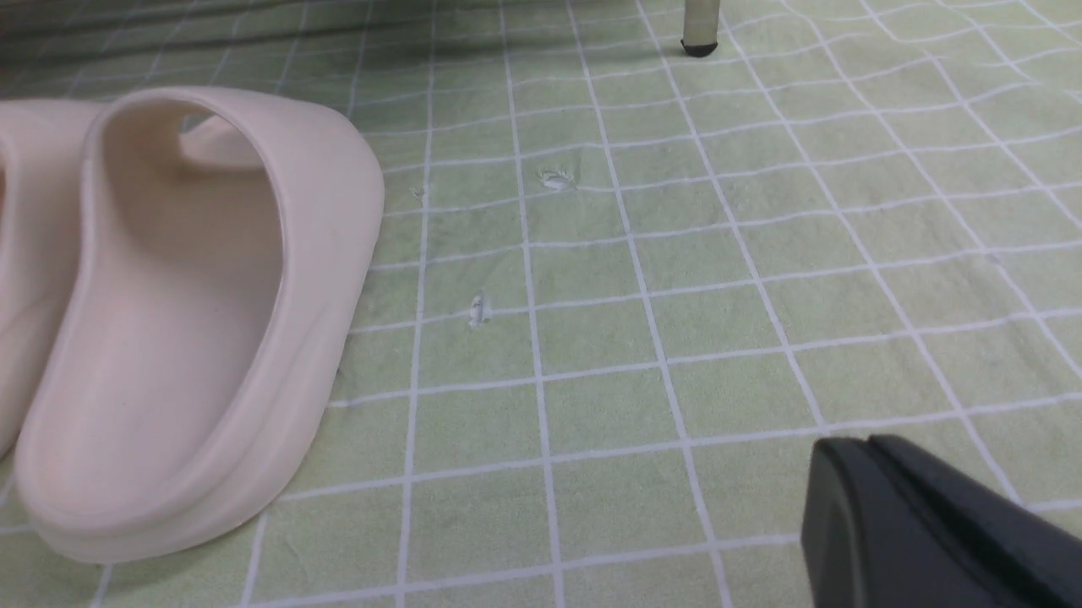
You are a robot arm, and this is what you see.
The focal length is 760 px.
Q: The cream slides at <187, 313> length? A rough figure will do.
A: At its longest, the cream slides at <187, 313> measures roughly 189 millimeters.
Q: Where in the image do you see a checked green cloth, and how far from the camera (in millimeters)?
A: <676, 296>, 328 millimeters
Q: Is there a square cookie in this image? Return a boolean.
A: false
